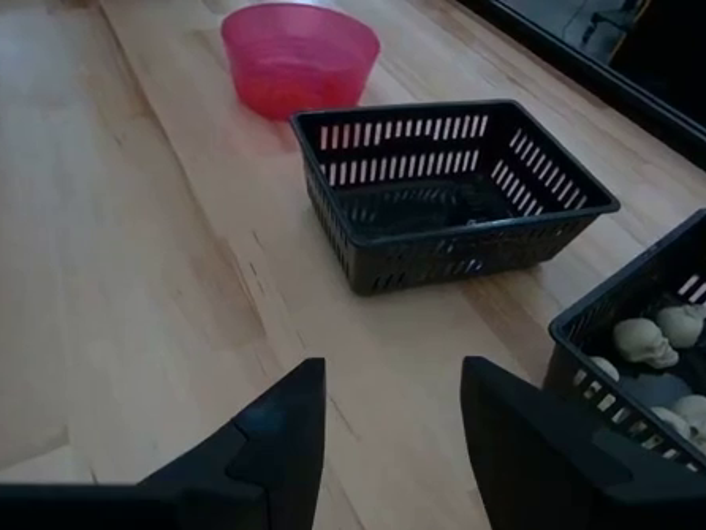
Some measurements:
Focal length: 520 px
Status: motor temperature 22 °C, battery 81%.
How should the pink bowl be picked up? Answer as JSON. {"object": "pink bowl", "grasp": "pinch the rim with one finger inside and one outside", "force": "gentle"}
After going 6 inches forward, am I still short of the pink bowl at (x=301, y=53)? Yes.
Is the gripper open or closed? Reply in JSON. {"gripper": "open"}
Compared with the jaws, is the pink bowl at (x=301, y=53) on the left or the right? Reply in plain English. Should be left.
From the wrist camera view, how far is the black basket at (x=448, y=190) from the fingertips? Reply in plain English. About 10.1 inches.
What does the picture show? A black gripper is over a wooden surface with a translucent pink bowl and two black slotted baskets, one of them holding small skulls.
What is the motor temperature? The motor temperature is 22 °C.
